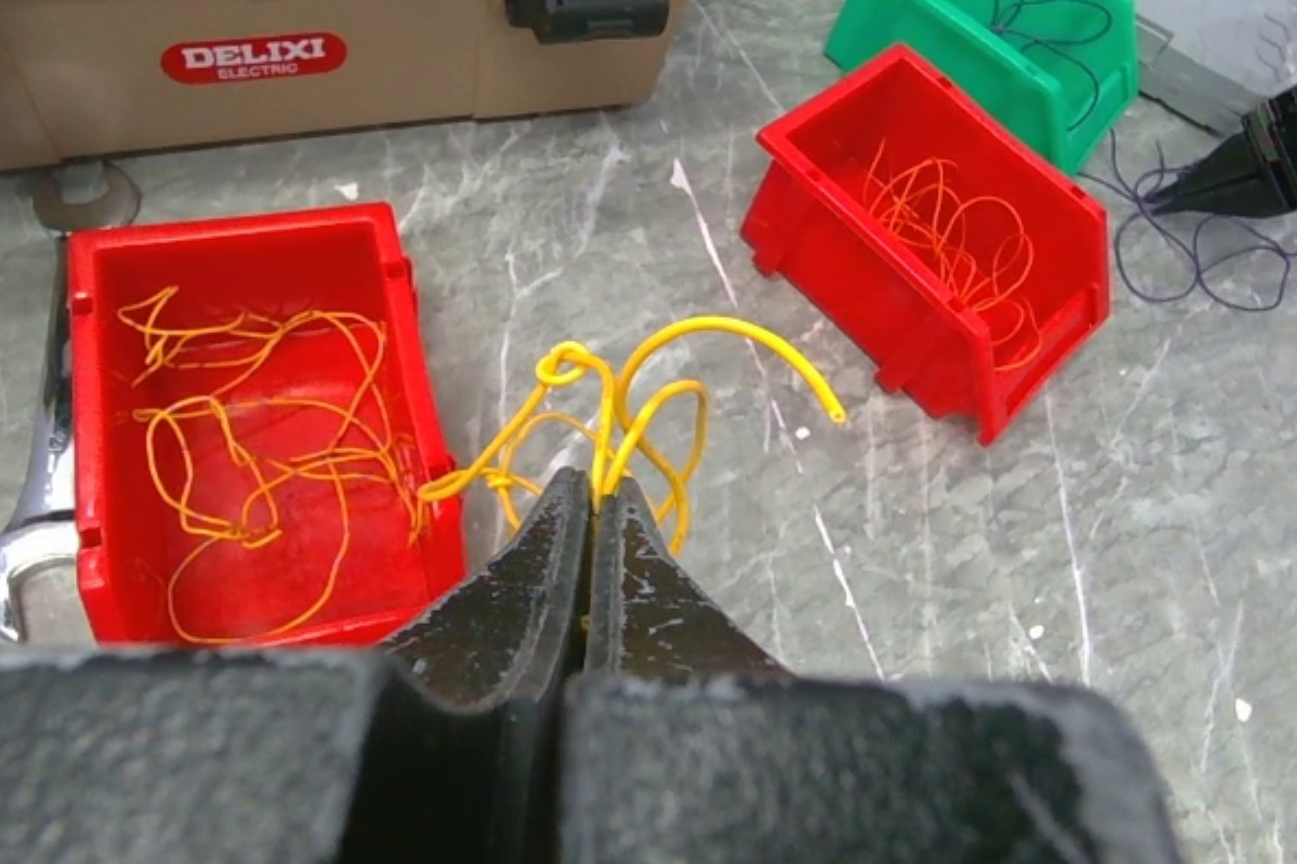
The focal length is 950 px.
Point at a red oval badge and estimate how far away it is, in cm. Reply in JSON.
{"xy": [294, 53], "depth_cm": 42.7}
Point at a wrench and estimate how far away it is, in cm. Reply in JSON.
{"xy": [36, 545], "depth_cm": 36.3}
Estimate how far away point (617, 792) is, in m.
0.032
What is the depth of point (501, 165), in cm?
50.7
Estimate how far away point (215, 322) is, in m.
0.403
